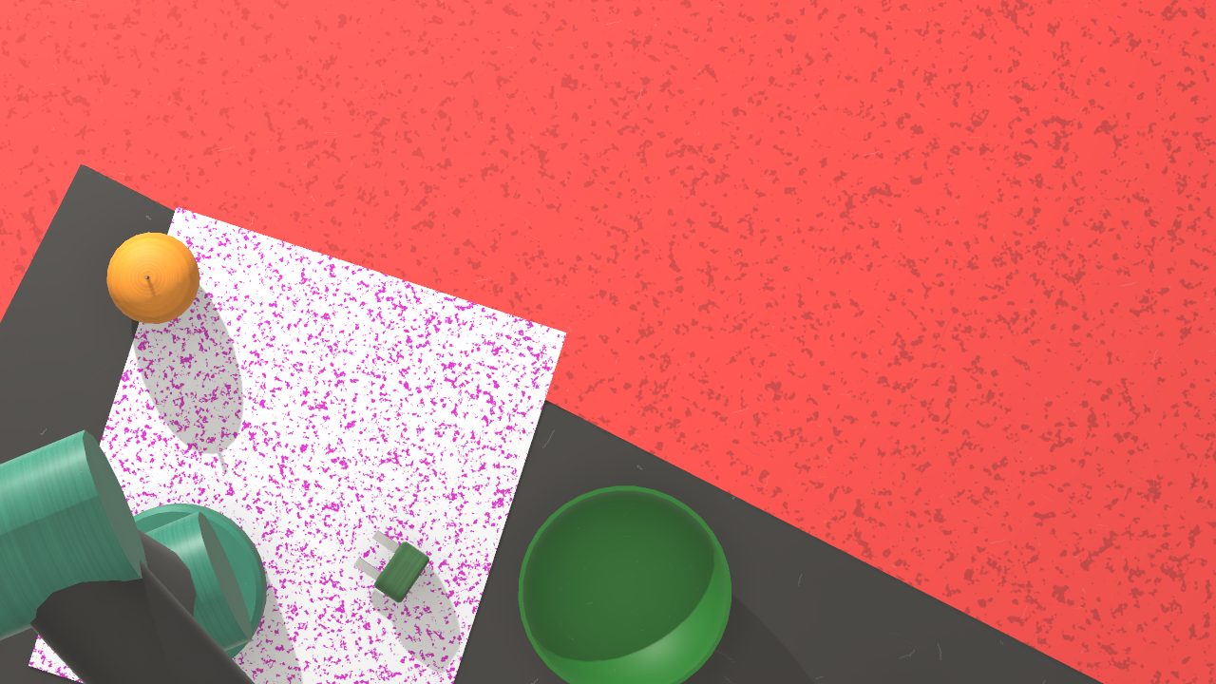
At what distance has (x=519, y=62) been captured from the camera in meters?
2.99

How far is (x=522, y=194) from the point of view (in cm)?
298.8

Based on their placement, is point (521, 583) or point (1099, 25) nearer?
point (521, 583)

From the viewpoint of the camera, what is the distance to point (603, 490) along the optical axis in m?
2.25

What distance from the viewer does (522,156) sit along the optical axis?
298.8 cm

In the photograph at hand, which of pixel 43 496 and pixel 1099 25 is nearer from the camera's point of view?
pixel 43 496

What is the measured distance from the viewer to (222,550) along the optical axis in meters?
2.21

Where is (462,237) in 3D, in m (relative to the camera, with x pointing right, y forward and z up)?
(-0.128, 2.988, 0.091)

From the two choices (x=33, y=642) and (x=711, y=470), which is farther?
(x=711, y=470)

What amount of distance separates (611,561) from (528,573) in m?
0.07

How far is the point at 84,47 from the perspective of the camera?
9.803 feet

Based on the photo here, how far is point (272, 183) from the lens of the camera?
298.8 centimetres

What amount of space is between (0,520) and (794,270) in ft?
4.19

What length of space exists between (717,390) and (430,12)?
1.366 ft

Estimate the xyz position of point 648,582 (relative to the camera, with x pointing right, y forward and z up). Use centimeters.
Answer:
(2.7, 230.0, -16.3)

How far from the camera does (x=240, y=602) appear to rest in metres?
2.19

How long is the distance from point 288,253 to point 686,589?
0.35 m
